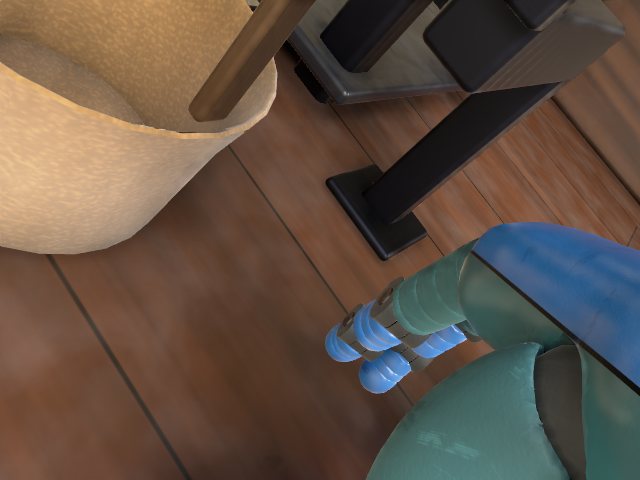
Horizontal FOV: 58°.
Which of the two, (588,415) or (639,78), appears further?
(639,78)

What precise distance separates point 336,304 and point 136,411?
0.460 feet

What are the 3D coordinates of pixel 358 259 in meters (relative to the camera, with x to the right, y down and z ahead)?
(0.025, 0.013, 0.374)

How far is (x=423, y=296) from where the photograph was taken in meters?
0.154

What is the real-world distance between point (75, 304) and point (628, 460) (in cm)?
21.6

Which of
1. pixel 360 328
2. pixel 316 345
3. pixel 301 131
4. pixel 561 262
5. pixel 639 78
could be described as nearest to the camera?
pixel 561 262

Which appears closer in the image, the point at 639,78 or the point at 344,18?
the point at 344,18

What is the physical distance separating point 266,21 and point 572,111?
3.037 feet

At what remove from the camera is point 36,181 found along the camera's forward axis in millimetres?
198

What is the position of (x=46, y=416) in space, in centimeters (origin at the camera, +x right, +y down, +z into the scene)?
(-9.6, 6.2, 20.3)

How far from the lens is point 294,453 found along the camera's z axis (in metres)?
0.260

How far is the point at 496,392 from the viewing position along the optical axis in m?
0.081

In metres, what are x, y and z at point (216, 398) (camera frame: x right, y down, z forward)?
(-0.045, 0.069, 0.250)

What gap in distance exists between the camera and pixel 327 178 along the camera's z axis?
39.6cm

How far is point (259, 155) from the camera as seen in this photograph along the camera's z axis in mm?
370

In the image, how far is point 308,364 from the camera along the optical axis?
295 mm

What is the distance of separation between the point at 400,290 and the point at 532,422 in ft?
0.291

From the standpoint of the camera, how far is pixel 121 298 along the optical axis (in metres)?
0.249

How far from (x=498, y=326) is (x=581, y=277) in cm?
2.2

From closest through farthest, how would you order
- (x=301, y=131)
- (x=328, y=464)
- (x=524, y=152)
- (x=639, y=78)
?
(x=328, y=464)
(x=301, y=131)
(x=524, y=152)
(x=639, y=78)

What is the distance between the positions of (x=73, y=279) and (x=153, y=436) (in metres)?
0.073

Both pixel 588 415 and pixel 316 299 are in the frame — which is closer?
pixel 588 415

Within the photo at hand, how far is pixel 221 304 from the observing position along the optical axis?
282 mm
